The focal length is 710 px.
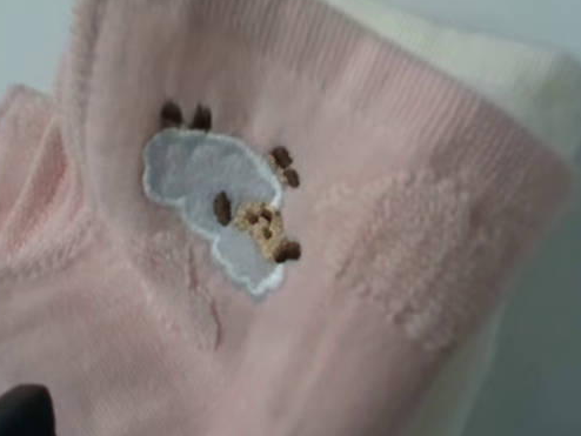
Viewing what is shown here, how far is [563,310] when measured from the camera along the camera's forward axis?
221 millimetres

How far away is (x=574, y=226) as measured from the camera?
0.733 feet

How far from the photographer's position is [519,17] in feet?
0.772

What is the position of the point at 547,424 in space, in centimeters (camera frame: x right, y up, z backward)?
(7.9, -6.4, -21.9)

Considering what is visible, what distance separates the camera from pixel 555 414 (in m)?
0.219

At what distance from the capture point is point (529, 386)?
221mm

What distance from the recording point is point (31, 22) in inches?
10.81

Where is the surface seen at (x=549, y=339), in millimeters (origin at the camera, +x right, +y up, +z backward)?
(80, -38, -221)

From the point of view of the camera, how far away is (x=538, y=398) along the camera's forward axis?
0.724 feet

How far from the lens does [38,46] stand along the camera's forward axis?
0.897 feet

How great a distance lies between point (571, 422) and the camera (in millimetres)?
218
